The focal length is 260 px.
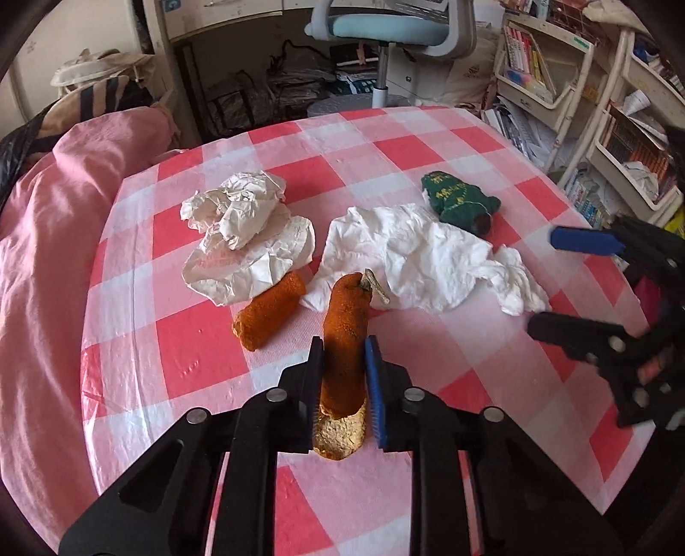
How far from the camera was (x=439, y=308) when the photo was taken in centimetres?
15.0

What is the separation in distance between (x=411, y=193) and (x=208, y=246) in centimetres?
15.7

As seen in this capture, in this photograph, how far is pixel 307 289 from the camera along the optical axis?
0.151 metres

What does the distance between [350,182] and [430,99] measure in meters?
0.803

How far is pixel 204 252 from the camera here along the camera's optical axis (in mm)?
151

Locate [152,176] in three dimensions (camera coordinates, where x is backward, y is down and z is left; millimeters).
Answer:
(-219, -111, 206)

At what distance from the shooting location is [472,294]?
0.155 meters

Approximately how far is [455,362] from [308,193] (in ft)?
0.523

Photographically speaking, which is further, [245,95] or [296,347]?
[245,95]

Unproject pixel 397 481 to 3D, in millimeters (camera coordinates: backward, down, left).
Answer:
(-100, 100, -28)

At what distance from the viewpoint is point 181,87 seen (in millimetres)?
648

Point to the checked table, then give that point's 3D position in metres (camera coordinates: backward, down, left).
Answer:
(385, 492), at (-0.096, 0.105, -0.022)

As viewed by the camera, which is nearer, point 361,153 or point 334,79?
point 361,153

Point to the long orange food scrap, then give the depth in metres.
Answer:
(345, 325), 0.113 metres

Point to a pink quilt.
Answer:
(39, 265)

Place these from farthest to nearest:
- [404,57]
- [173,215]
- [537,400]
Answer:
[404,57] → [173,215] → [537,400]

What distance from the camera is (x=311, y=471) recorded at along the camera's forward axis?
0.337ft

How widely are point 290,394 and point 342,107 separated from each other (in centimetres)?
95.7

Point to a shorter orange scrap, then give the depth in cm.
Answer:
(268,314), 13.3 cm

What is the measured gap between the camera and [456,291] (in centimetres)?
14.9

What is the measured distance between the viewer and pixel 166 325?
0.140m
